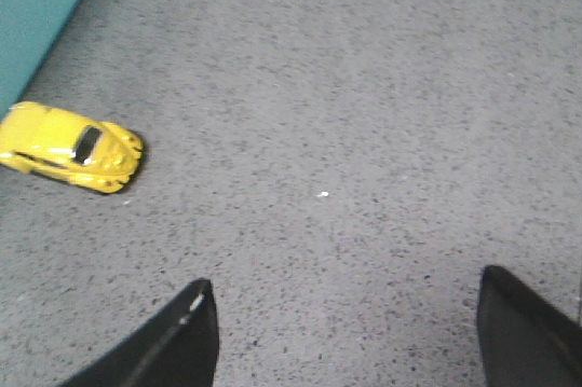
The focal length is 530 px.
The range from the camera to the yellow beetle is 33.2 centimetres.
The arm's lateral step to align the jaws with the yellow beetle is 17.1 centimetres left.
